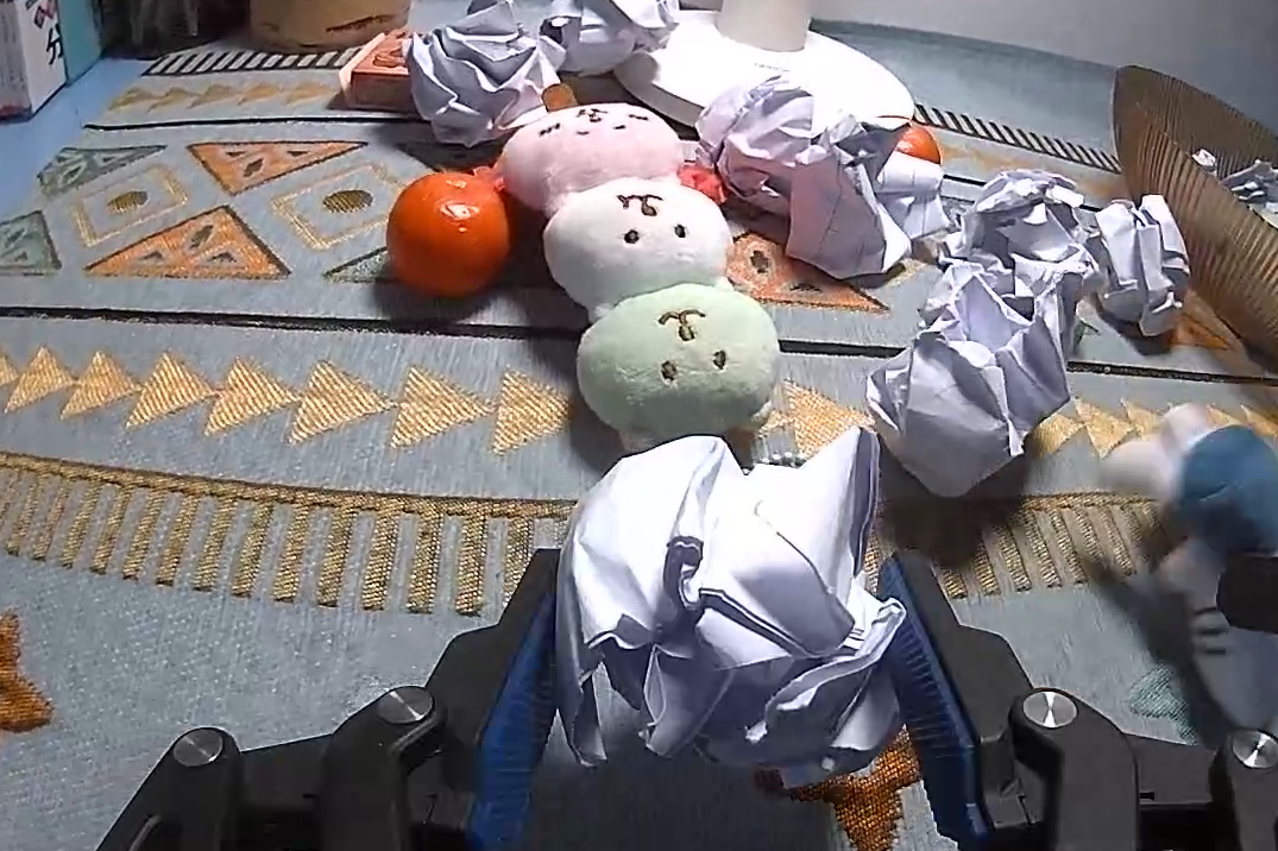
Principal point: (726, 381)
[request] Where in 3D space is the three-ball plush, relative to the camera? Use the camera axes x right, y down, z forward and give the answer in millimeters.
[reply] (-20, -30, 179)
